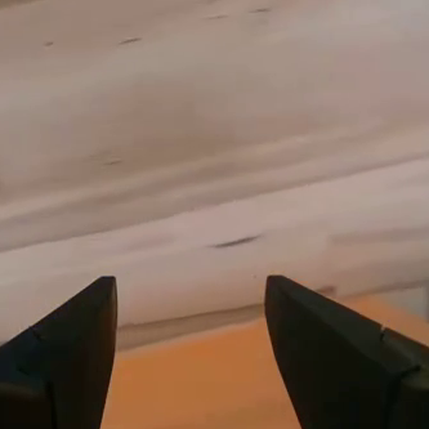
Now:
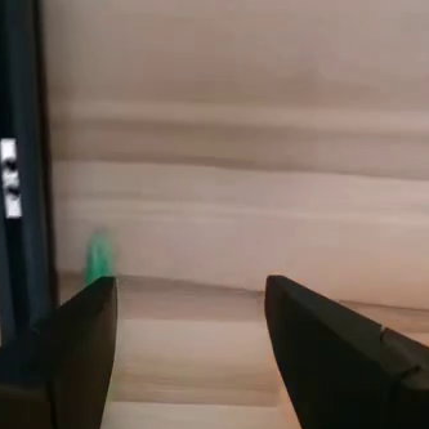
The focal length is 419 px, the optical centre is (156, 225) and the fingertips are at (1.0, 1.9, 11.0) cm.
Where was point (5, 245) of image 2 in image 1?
out of view
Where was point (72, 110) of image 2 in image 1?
out of view
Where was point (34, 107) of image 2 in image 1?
out of view
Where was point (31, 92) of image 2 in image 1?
out of view
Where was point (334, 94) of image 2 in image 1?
[21, 188]
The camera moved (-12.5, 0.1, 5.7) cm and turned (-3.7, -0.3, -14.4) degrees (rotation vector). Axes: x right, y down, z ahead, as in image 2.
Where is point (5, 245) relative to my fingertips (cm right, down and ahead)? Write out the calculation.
Match in image 1: out of view, so can't triangulate
Depth by eye: about 15.8 cm
Right of the camera = (x - centre x) * depth / focal length = (5 - 156) * 15.8 / 419 = -5.7 cm
Down from the camera = (y - centre y) * depth / focal length = (245 - 225) * 15.8 / 419 = 0.8 cm
From the fingertips = (right, down, depth) - fingertips = (-5.7, 0.8, 15.8) - (1.0, 1.9, 11.0) = (-6.7, -1.1, 4.8) cm
Between the fingers? no
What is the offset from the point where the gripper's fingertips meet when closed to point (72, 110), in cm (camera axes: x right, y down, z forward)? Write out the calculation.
Match in image 1: out of view, so can't triangulate
Depth by eye: about 15.5 cm
Right of the camera = (x - centre x) * depth / focal length = (72 - 156) * 15.5 / 419 = -3.1 cm
Down from the camera = (y - centre y) * depth / focal length = (110 - 225) * 15.5 / 419 = -4.3 cm
From the fingertips = (right, down, depth) - fingertips = (-3.1, -4.3, 15.5) - (1.0, 1.9, 11.0) = (-4.1, -6.2, 4.5) cm
Between the fingers? no
